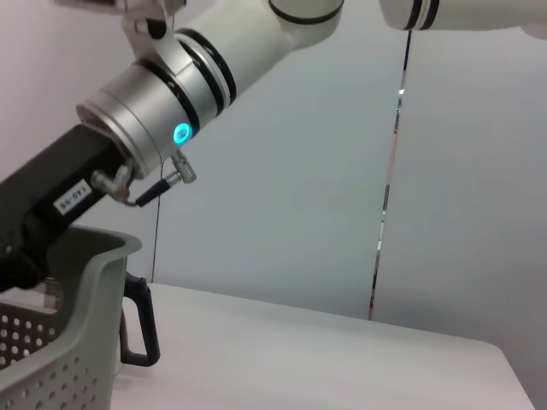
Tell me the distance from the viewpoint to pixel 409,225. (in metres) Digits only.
0.876
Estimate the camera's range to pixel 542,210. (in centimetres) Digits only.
83.8
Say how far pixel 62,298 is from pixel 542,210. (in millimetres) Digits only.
752
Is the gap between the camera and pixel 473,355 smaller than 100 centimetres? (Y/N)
Y
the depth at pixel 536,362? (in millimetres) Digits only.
863
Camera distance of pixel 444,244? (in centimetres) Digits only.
87.0
